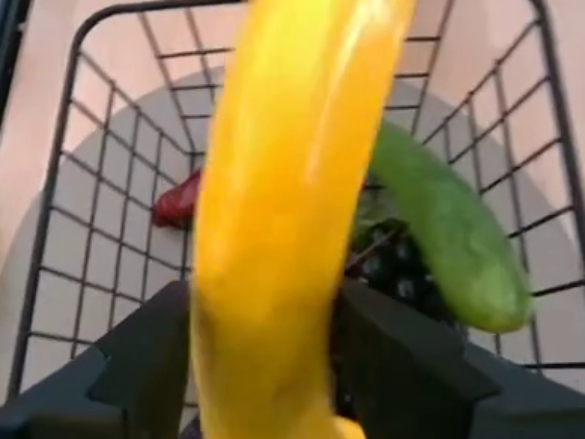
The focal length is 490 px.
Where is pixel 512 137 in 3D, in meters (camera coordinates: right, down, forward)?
(0.146, -0.055, 0.347)

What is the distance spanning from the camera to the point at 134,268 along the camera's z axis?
0.327m

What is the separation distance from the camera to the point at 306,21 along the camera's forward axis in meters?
0.084

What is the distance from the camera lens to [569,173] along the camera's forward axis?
203 millimetres

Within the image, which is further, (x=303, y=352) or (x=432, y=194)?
(x=432, y=194)

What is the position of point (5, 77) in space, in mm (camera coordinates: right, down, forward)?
(-251, -125, 389)

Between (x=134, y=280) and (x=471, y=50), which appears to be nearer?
(x=134, y=280)

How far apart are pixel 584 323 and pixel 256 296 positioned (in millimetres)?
279

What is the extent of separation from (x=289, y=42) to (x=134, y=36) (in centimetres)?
36.2

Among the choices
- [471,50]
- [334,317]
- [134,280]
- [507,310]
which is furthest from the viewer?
[471,50]

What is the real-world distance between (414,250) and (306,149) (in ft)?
0.594

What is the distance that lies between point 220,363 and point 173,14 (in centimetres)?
37.7

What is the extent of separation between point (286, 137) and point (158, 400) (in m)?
0.049

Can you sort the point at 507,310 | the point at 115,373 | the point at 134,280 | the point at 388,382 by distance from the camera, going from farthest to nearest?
the point at 134,280 > the point at 507,310 > the point at 388,382 > the point at 115,373

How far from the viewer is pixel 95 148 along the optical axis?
36.1 cm

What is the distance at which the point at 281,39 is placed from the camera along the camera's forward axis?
0.281 ft

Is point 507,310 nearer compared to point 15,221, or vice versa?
point 507,310

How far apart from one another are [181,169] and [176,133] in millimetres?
30

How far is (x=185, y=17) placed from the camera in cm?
40.0

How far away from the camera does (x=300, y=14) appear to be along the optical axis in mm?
85

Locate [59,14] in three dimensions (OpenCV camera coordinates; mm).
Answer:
(-213, -189, 415)

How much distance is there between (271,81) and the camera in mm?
86

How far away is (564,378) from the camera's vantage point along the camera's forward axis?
0.968ft
